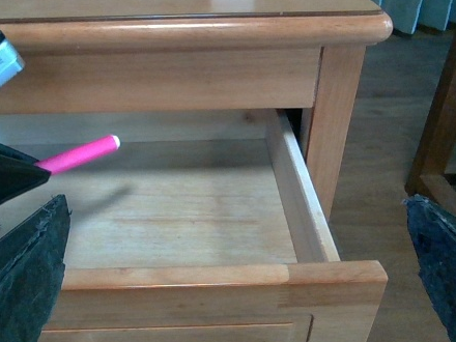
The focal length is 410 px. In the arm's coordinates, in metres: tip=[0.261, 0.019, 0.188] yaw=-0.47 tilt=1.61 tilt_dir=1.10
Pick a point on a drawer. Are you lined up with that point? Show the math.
Drawer: at (200, 243)
Spot straight below the gripper: (228, 318)
Error right in the picture ≈ -0.013 m
Error up in the picture ≈ 0.207 m
Picture right, in the arm's axes = (cos(yaw), sin(yaw)) = (cos(-0.47), sin(-0.47)) = (0.892, -0.453)
Picture up, in the arm's axes = (-sin(yaw), cos(yaw)) = (0.453, 0.892)
Move = error right × picture right + error up × picture up = -0.013 × (0.892, -0.453) + 0.207 × (0.453, 0.892) = (0.082, 0.191) m
New position = tip + move = (0.261, 0.019) + (0.082, 0.191) = (0.343, 0.210) m
Length of the move = √(0.082² + 0.191²) = 0.208 m
Lined up (within 0.02 m)? 0.208 ≥ 0.02, so no
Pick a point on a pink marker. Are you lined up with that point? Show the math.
Pink marker: at (68, 160)
Spot straight below the gripper: (228, 318)
Error right in the picture ≈ -0.122 m
Error up in the picture ≈ 0.209 m
Picture right, in the arm's axes = (cos(yaw), sin(yaw)) = (cos(-0.47), sin(-0.47)) = (0.892, -0.453)
Picture up, in the arm's axes = (-sin(yaw), cos(yaw)) = (0.453, 0.892)
Move = error right × picture right + error up × picture up = -0.122 × (0.892, -0.453) + 0.209 × (0.453, 0.892) = (-0.014, 0.242) m
New position = tip + move = (0.261, 0.019) + (-0.014, 0.242) = (0.247, 0.261) m
Length of the move = √((-0.014)² + 0.242²) = 0.242 m
Lined up (within 0.02 m)? 0.242 ≥ 0.02, so no
